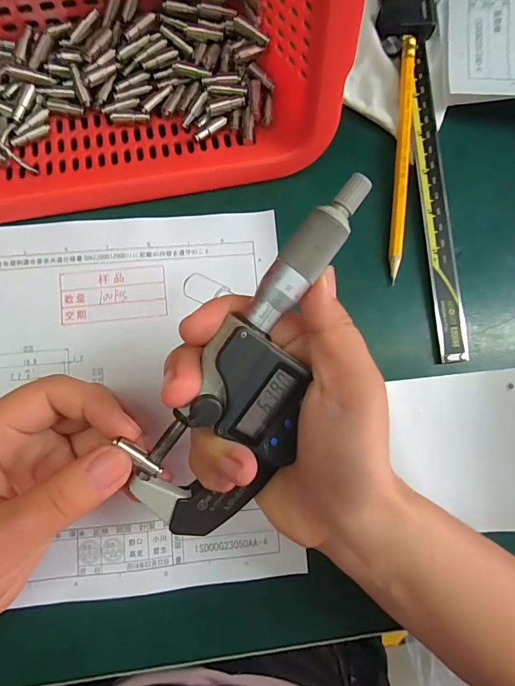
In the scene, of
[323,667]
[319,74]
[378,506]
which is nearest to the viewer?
[378,506]

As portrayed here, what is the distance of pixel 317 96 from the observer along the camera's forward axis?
0.209m

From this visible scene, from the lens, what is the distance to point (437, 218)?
0.807ft

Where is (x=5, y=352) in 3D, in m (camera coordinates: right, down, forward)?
(-0.145, 0.005, 0.230)

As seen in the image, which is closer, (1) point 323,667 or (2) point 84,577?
(2) point 84,577

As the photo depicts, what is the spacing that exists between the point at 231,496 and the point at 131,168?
190mm

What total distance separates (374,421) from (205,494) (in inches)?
3.13

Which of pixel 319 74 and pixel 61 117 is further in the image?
pixel 61 117

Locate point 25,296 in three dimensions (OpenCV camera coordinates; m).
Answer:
(-0.136, -0.027, 0.234)

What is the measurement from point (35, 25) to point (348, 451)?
0.288 meters

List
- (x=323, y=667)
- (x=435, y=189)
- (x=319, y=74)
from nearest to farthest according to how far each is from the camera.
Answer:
(x=319, y=74) → (x=435, y=189) → (x=323, y=667)

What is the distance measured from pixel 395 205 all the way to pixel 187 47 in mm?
156

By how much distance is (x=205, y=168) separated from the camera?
0.236 m

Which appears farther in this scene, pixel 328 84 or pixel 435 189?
pixel 435 189

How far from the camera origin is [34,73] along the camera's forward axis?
0.229 m

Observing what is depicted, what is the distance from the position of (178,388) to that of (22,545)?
0.075 metres

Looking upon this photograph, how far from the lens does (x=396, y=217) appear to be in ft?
0.800

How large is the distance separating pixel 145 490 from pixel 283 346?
8.4 centimetres

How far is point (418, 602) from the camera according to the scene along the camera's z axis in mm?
168

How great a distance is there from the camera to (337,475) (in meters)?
0.148

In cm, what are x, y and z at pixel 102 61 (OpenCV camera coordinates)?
(-9.1, -16.5, 23.5)

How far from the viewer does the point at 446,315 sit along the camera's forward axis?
241 mm

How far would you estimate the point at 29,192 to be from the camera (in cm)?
23.0
